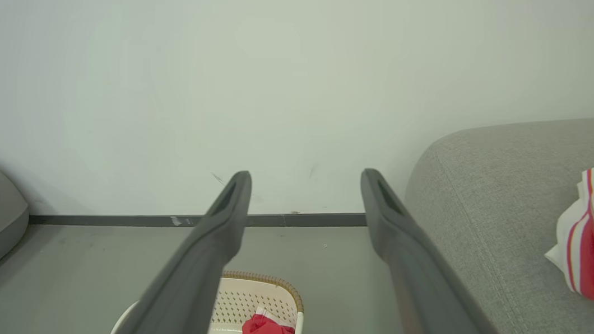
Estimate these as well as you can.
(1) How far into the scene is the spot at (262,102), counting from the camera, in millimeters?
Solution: 589 millimeters
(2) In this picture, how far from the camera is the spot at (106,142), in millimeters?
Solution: 725 millimeters
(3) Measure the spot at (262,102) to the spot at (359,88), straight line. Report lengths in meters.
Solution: 0.20 meters
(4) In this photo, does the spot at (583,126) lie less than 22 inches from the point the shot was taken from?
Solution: yes
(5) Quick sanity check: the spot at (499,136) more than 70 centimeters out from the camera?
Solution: no
